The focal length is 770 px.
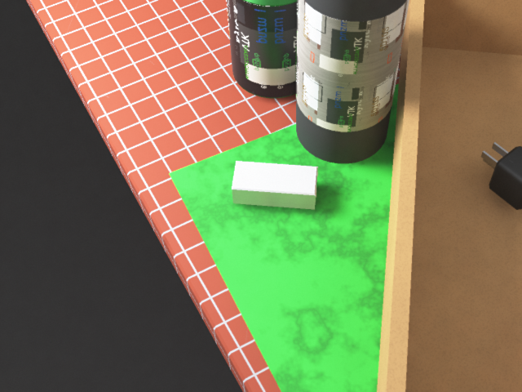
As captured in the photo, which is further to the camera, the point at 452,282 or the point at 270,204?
the point at 270,204

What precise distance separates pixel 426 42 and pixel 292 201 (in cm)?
20.9

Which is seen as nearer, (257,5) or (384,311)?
(384,311)

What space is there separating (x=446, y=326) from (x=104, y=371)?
86.5 cm

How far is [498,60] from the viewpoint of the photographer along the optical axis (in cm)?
67.2

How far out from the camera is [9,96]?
64.48 inches

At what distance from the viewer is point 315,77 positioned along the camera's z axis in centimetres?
54.9

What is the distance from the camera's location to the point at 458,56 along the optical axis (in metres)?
0.676

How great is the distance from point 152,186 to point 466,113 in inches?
10.47

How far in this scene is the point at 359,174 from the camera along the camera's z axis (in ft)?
1.999

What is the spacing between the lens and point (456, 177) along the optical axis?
0.601 metres

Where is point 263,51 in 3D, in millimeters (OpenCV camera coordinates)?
(2, -115, 611)

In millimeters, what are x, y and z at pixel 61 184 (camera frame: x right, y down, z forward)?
(-390, -22, 1499)

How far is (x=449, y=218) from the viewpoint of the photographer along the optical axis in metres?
0.579

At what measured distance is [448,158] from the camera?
61.2 centimetres

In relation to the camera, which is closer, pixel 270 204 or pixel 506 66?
pixel 270 204

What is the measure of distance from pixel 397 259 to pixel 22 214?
1122mm
